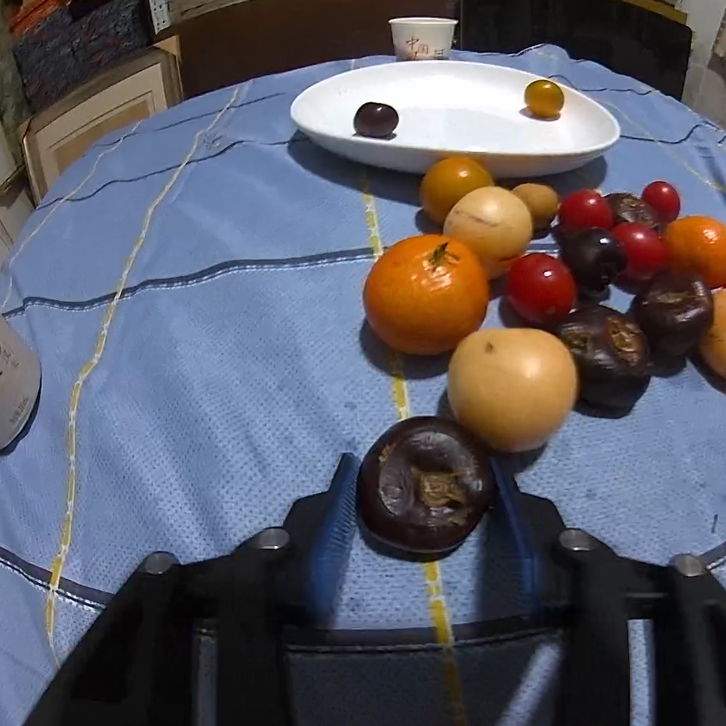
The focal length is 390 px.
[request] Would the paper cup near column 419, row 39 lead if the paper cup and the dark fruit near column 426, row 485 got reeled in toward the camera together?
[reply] no
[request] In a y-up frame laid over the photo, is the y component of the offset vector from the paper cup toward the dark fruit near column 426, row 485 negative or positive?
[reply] negative
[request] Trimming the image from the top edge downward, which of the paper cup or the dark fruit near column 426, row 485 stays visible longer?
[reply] the dark fruit
